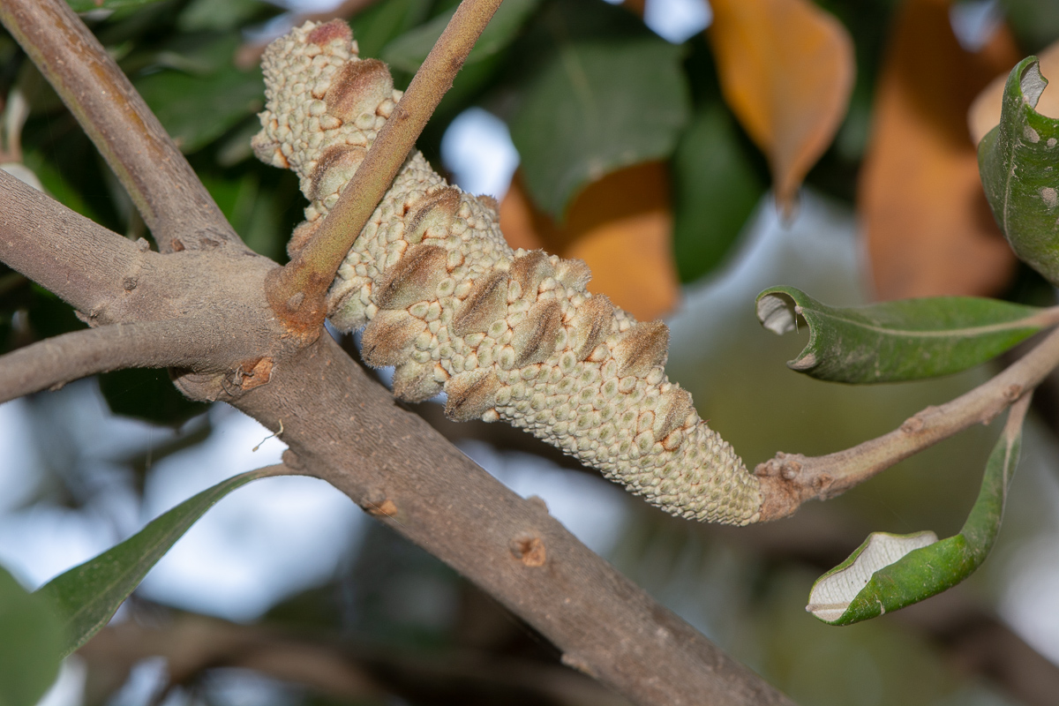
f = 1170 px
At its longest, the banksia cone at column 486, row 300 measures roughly 102mm.
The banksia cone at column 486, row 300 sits 180mm from the camera.
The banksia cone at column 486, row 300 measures 31mm across.
